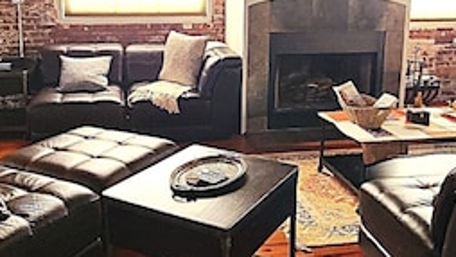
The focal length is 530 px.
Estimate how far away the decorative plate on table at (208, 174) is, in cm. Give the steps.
Endpoints: (169, 182), (246, 171)
Physical size ≈ 30.2 cm
Apparent size = √((246 - 169)² + (182 - 171)²) = 78 px
Distance = focal length · physical size / apparent size = 530 · 30.2 / 78 = 205.2 cm
